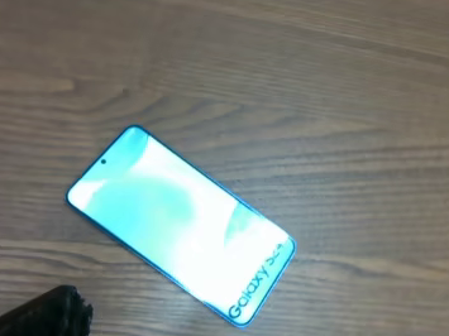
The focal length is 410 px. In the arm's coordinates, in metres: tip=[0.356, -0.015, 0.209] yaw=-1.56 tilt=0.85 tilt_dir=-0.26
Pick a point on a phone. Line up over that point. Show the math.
Phone: at (181, 221)
Spot straight below the gripper: (194, 311)
Error right in the image ~ -0.014 m
Error up in the image ~ 0.061 m
Image right, in the arm's axes = (cos(yaw), sin(yaw)) = (cos(-1.56), sin(-1.56)) = (0.011, -1.000)
Image up, in the arm's axes = (-sin(yaw), cos(yaw)) = (1.000, 0.011)
Move = error right * image right + error up * image up = -0.014 * (0.011, -1.000) + 0.061 * (1.000, 0.011) = (0.061, 0.015) m
Target = tip + move = (0.356, -0.015) + (0.061, 0.015) = (0.417, 0.000) m
Length of the move = sqrt(0.061**2 + 0.015**2) = 0.063 m
Lined up before the move (within 0.02 m)? 0.063 >= 0.02, so no
